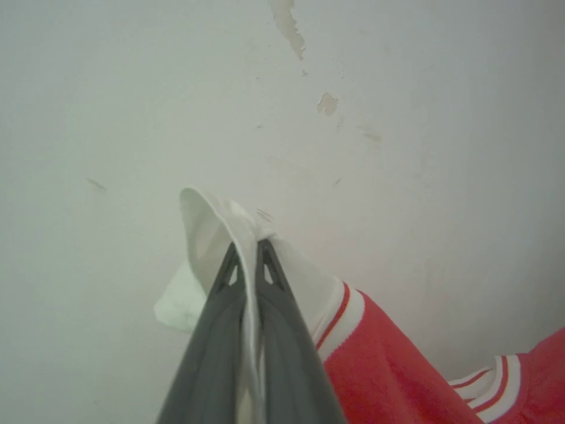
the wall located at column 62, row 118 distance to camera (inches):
7.3
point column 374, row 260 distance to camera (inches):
10.1
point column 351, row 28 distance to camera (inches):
9.2
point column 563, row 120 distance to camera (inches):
11.1
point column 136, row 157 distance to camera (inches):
7.9
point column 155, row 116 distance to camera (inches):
7.9
